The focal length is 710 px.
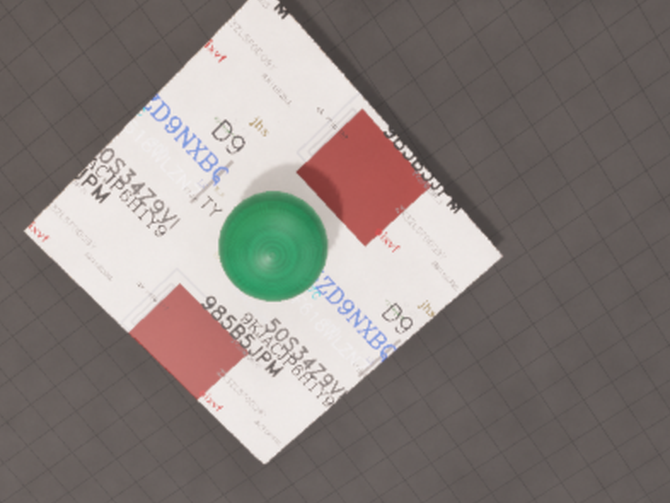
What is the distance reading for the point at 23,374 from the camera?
0.485 m

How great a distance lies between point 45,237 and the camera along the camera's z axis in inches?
17.68

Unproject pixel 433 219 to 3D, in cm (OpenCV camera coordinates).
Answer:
(6.3, -2.0, 46.6)

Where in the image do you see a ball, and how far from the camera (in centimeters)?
(273, 246), 39.4 centimeters

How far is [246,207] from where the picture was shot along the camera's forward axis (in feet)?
1.335

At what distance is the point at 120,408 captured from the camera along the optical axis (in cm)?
49.4

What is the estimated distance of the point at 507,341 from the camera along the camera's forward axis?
0.507 metres

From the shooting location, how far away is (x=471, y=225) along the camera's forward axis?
46.8cm

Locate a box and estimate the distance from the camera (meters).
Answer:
[225,154], 0.450 meters

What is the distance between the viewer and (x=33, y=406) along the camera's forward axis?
489mm

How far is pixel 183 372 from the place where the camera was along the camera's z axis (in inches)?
18.46
